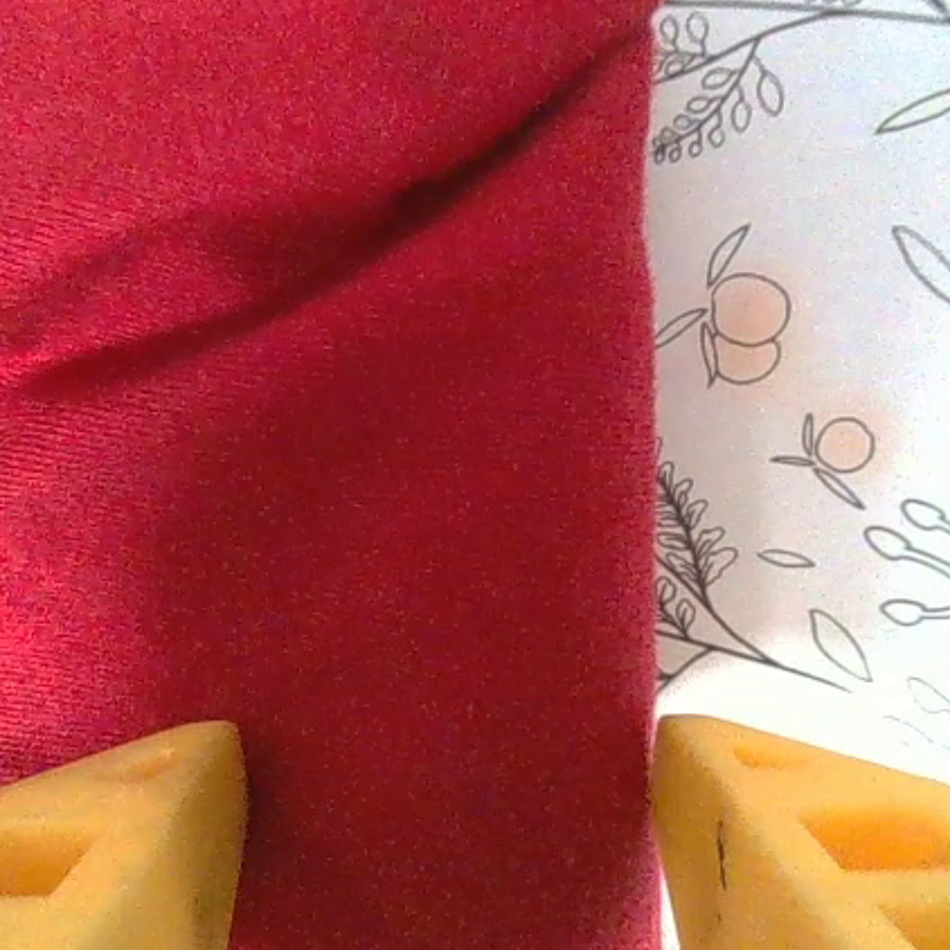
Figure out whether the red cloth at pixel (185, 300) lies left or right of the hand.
left
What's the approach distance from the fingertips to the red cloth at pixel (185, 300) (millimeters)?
30 mm
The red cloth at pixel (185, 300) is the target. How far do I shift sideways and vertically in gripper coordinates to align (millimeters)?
left by 31 mm; up by 41 mm
